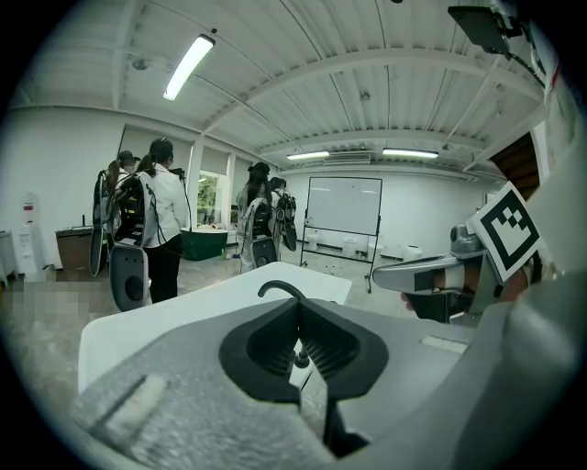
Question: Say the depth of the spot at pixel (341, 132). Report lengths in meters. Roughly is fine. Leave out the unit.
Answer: 2.41

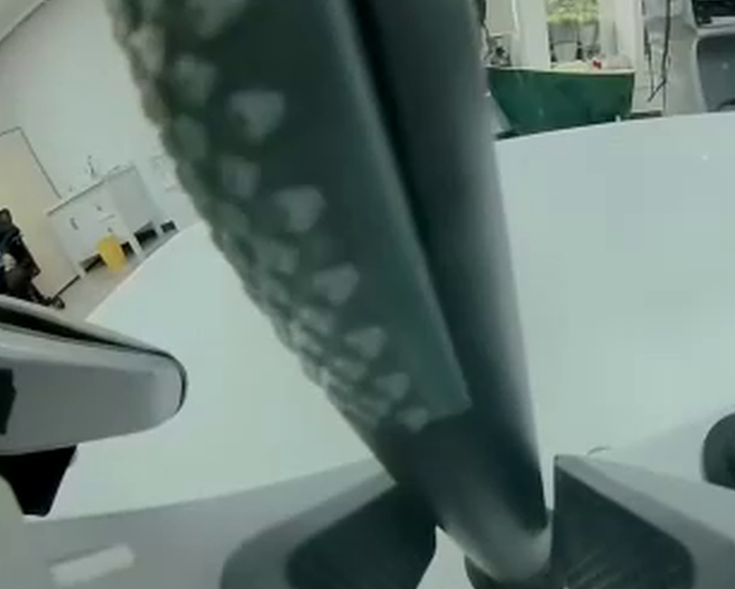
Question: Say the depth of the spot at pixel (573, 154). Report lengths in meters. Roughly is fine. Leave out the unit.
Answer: 0.60

